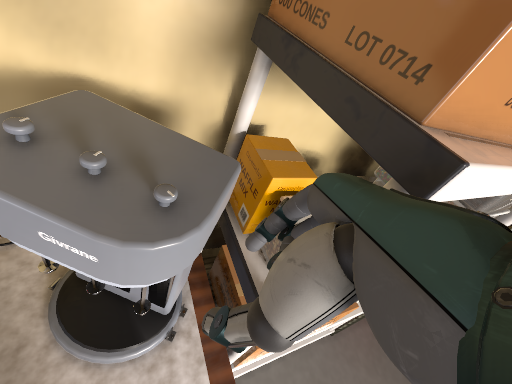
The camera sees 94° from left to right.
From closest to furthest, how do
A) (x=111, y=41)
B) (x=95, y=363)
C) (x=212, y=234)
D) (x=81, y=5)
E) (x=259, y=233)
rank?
(x=259, y=233)
(x=81, y=5)
(x=111, y=41)
(x=95, y=363)
(x=212, y=234)

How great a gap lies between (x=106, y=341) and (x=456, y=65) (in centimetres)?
73.3

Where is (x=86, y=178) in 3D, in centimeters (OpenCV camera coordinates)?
(-19.4, -1.5, 27.1)

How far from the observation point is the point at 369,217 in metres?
0.08

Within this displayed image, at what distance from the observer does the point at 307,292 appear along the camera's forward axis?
8.1 centimetres

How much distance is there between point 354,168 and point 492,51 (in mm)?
916

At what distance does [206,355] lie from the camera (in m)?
0.59

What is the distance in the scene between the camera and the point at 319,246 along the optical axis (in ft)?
0.27

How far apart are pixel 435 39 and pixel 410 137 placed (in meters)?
0.09

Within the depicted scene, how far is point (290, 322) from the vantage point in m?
0.09

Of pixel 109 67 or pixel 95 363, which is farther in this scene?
pixel 95 363

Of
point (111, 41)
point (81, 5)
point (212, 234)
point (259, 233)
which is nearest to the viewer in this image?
point (259, 233)

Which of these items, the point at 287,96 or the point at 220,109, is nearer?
the point at 220,109

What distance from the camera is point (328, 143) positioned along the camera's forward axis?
34.39 inches

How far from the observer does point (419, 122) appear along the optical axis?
0.24m

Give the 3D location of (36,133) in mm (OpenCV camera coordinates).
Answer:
(-270, -72, 292)

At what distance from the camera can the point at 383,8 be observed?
0.26 m

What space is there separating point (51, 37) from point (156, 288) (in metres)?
0.50

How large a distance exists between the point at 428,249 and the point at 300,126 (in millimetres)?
743

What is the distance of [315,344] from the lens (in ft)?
4.76

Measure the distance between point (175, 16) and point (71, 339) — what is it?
0.68 metres

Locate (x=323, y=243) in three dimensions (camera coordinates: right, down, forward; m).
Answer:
(0.023, 0.018, 0.082)

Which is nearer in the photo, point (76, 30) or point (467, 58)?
point (467, 58)
